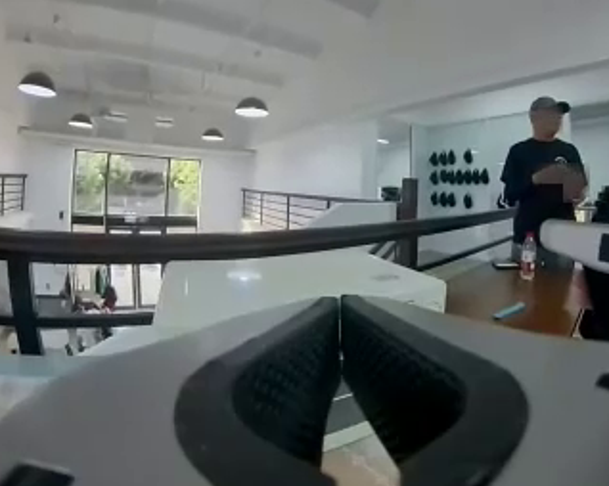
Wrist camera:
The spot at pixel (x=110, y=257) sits 0.69 metres from the camera.
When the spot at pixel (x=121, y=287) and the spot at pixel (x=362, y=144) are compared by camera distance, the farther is the spot at pixel (x=121, y=287).
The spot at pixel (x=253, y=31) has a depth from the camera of 3.58 metres.
